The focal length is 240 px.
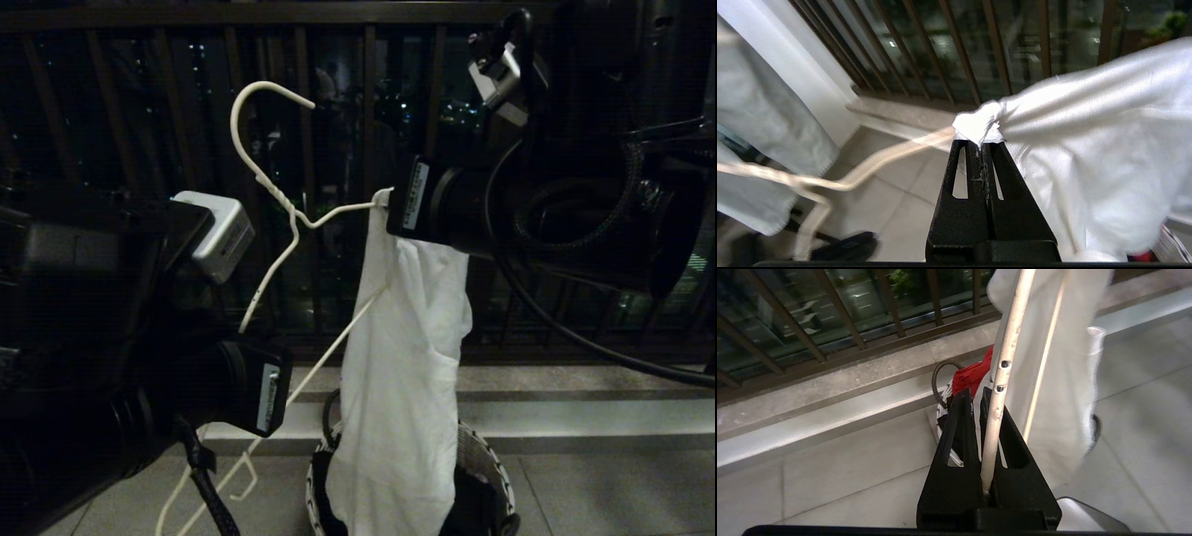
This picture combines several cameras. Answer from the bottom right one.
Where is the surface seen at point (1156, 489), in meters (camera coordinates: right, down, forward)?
(0.687, 0.286, 0.815)

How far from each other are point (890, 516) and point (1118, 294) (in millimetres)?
1124

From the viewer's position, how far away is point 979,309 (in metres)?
0.80

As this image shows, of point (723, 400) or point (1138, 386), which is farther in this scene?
point (1138, 386)

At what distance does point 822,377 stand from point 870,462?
0.35 meters

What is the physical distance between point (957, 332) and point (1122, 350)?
0.79 m

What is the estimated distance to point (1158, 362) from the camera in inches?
41.38

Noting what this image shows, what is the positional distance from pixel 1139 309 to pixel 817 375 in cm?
125.9

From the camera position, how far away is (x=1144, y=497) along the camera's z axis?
31.74 inches

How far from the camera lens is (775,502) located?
0.85 metres

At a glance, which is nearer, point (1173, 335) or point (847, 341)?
point (847, 341)

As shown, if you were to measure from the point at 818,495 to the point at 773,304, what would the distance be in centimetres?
62.9

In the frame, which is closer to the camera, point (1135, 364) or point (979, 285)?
point (979, 285)

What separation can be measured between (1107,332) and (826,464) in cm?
128.8

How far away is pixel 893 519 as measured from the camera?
31.56 inches

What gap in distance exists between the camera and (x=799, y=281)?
0.61 metres

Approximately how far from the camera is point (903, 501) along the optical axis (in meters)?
0.83

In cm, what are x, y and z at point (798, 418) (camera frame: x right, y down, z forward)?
(-54.1, 4.3, 82.5)

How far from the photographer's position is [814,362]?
78.2 centimetres

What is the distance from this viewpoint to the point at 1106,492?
0.82 metres

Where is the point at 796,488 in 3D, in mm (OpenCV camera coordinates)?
(-580, 301, 868)
